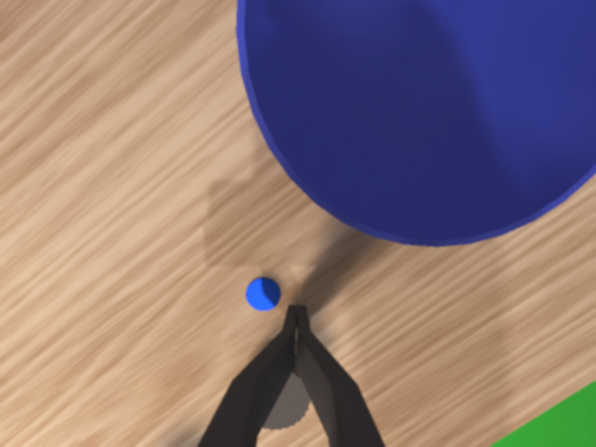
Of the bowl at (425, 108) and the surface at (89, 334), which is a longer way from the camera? surface at (89, 334)
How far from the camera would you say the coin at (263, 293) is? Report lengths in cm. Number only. 15.4
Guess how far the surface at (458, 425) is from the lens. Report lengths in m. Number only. 0.177
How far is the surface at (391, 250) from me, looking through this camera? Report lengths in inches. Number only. 6.1
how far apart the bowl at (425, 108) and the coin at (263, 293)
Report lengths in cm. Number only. 13.7
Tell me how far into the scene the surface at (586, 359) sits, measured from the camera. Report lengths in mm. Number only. 171
